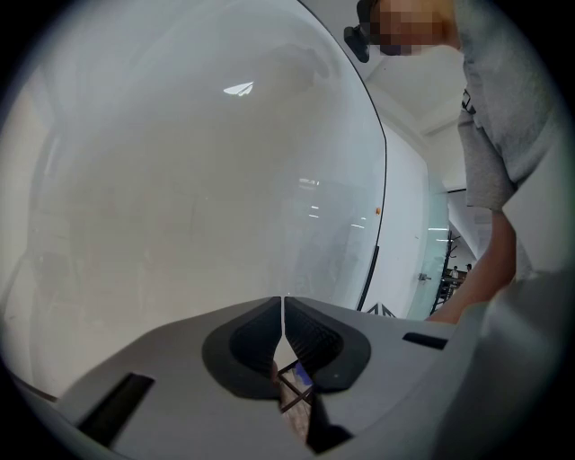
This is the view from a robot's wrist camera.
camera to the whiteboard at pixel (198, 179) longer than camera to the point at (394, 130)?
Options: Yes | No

No

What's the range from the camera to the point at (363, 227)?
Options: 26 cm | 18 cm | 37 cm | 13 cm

37 cm

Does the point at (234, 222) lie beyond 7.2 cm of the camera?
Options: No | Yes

Yes

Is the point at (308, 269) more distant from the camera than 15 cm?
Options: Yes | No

Yes

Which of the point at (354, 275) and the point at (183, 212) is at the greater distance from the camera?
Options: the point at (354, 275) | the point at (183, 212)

the point at (354, 275)

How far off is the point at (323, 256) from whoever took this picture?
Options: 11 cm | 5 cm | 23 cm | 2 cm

23 cm

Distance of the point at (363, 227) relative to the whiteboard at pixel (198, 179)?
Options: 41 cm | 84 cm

41 cm

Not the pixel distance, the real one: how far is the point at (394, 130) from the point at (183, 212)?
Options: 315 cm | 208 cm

208 cm

